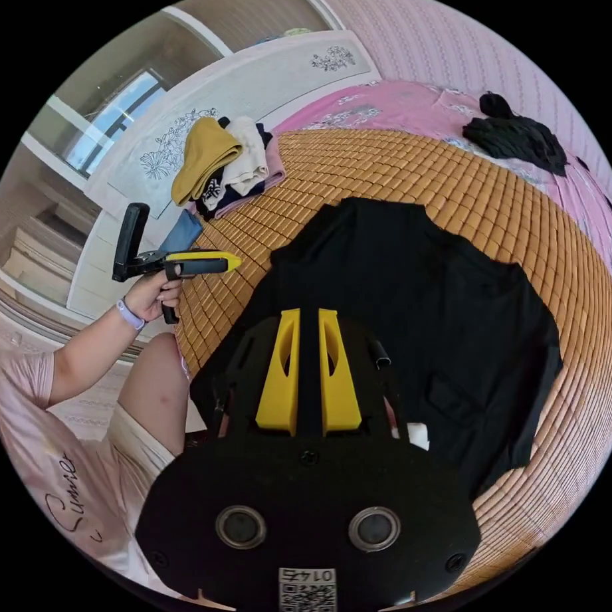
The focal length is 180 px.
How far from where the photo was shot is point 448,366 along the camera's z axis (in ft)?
0.605

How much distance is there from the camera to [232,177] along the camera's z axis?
0.406 m

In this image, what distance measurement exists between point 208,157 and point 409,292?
562 millimetres

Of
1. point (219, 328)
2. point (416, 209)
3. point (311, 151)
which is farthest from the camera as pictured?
point (311, 151)

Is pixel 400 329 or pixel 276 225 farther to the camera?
pixel 276 225

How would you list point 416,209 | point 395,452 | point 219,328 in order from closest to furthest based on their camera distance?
1. point 395,452
2. point 416,209
3. point 219,328

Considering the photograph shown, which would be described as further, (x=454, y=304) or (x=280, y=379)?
(x=454, y=304)

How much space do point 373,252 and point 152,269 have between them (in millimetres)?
327

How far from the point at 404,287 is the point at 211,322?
37.8cm

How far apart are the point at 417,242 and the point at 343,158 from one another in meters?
0.344

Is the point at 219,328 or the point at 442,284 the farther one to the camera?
the point at 219,328

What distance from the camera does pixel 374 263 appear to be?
0.865 feet

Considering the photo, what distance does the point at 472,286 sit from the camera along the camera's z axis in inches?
7.70

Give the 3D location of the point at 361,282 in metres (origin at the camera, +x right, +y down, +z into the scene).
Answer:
(0.081, -0.034, 0.264)

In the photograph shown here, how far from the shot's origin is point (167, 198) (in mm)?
644

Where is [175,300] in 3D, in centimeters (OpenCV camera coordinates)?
(-20.5, -1.0, 25.1)

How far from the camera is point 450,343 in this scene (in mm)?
192

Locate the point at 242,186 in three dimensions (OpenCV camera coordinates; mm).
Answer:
(-170, -319, 421)

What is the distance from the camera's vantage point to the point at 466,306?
19.3 centimetres

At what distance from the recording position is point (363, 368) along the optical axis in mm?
76

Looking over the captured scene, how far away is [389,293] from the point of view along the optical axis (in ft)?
0.799

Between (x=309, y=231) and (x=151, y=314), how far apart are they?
306 mm

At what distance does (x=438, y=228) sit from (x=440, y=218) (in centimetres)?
3.0
